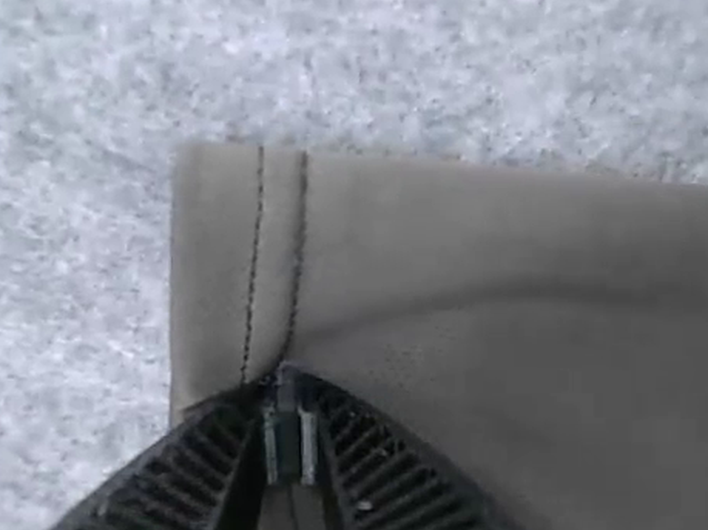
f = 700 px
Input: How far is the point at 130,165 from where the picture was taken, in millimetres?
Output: 116 millimetres
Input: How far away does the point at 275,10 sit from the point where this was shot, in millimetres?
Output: 114 millimetres
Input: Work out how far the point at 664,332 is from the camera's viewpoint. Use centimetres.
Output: 12.1 centimetres
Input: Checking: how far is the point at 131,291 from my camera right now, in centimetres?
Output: 11.9 centimetres
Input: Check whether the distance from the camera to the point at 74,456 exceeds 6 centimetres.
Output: yes
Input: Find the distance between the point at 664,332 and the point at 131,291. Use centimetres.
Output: 9.0 centimetres
